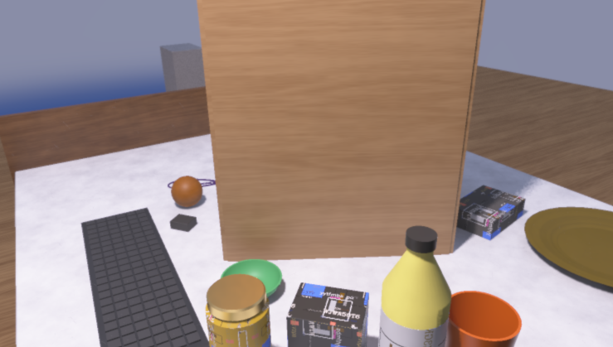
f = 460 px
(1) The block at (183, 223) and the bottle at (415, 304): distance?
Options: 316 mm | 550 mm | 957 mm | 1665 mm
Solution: 550 mm
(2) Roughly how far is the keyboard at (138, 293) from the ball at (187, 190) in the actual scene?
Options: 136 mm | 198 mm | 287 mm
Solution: 287 mm
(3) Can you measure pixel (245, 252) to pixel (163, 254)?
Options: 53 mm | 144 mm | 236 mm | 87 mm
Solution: 144 mm
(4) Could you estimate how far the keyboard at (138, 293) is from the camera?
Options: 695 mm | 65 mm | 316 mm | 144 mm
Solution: 695 mm
